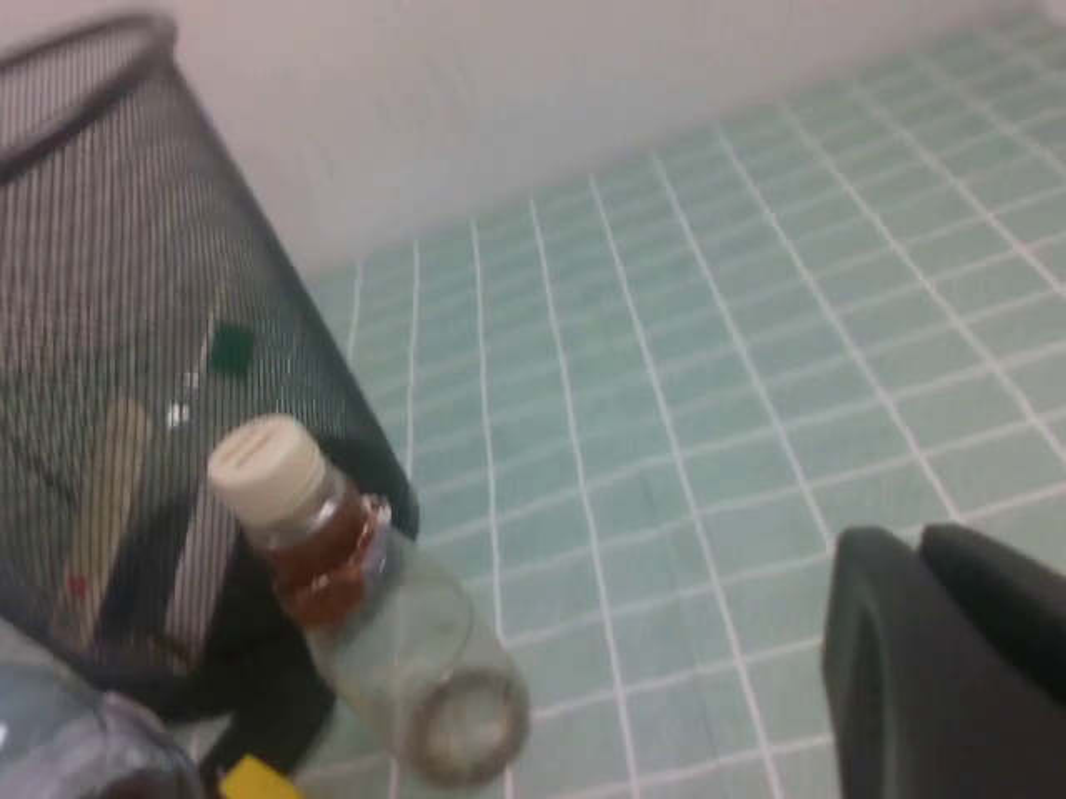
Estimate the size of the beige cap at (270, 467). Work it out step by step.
Actual size ≈ 3.4 cm
Opposite edges: (228, 508), (308, 433)
Apparent size = √((308 − 228)² + (508 − 433)²) = 110 px
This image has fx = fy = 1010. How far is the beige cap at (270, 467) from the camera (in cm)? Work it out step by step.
Depth = focal length × actual size / apparent size = 1010 × 3.4 / 110 = 31.2 cm
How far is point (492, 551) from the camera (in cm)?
48.9
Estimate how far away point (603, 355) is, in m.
0.58
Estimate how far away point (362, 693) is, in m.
0.35
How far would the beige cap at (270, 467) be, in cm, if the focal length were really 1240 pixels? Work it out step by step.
Depth = focal length × actual size / apparent size = 1240 × 3.4 / 110 = 38.3 cm
